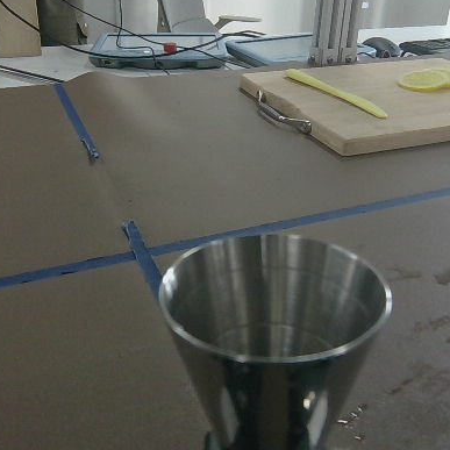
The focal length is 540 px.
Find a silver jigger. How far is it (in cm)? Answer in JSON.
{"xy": [275, 316], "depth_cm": 19.9}
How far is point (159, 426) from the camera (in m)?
0.23
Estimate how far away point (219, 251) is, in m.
0.20
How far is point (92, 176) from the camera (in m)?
0.45
